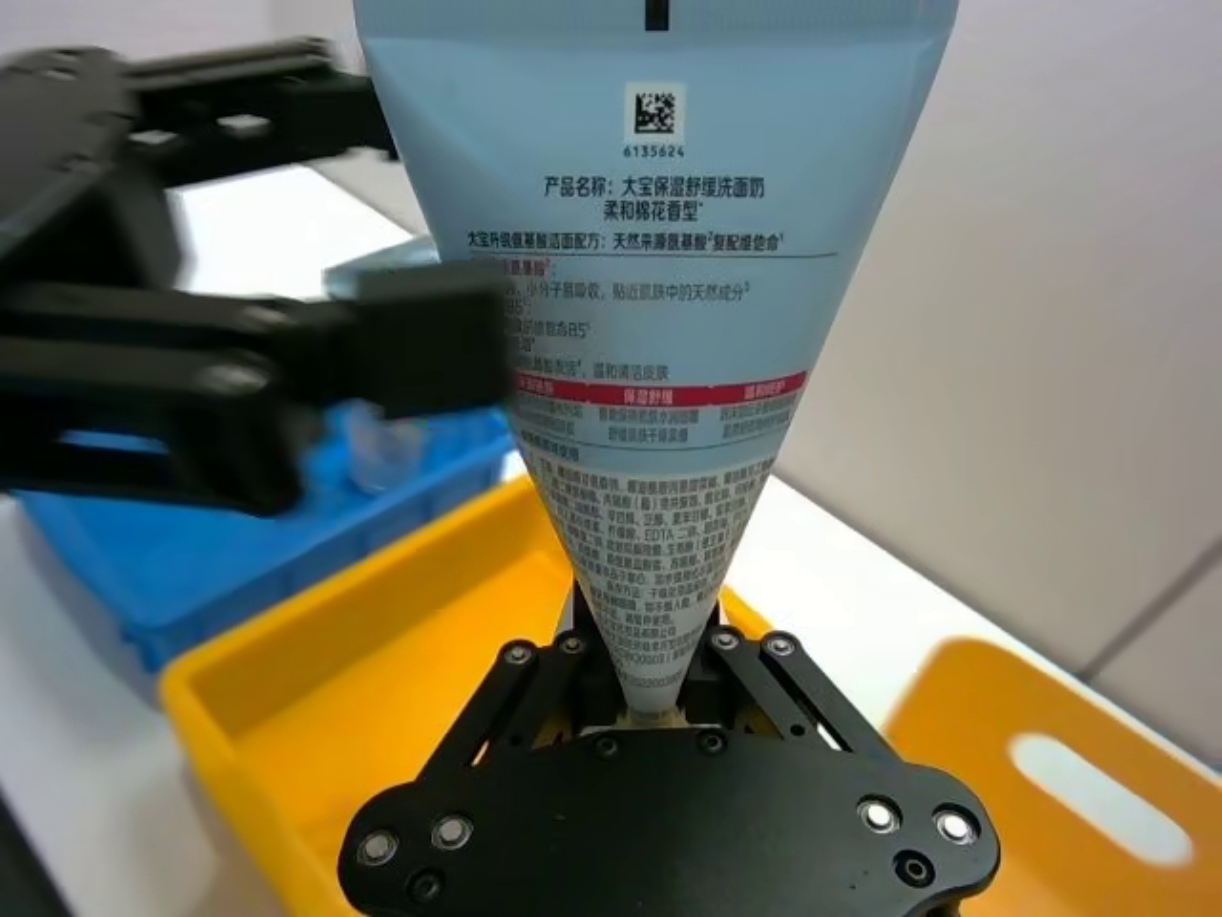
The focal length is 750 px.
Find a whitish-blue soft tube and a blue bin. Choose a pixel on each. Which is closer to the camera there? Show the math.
Whitish-blue soft tube: at (673, 170), depth ~ 9.2 cm
Blue bin: at (180, 574), depth ~ 42.8 cm
Comparison: 9.2 < 42.8
Closer to the camera: whitish-blue soft tube
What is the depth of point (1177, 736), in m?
0.502
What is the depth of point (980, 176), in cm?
42.1
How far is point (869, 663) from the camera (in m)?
0.486
